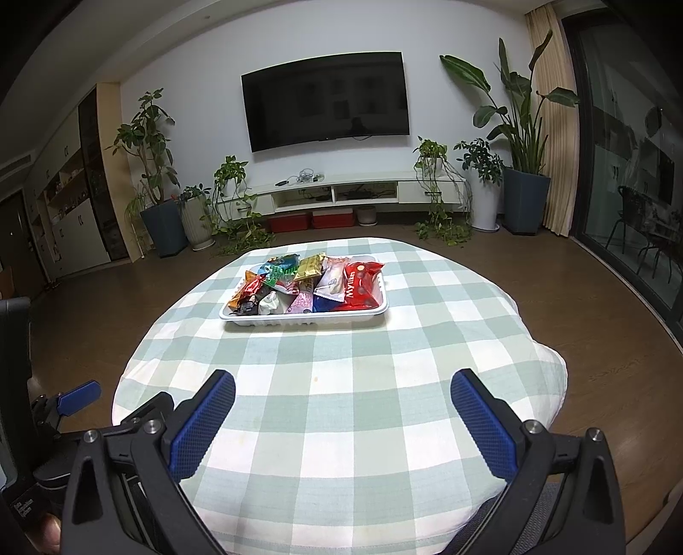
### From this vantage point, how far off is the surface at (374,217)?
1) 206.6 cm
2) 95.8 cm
1) 206.6 cm

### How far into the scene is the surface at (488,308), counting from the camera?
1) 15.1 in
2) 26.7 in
1) 15.1 in

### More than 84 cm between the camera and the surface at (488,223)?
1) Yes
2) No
1) Yes

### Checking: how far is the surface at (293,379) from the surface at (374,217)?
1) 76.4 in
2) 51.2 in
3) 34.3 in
1) 76.4 in

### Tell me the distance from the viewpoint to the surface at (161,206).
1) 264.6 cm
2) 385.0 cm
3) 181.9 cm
3) 181.9 cm

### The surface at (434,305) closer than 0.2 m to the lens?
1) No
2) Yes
1) No

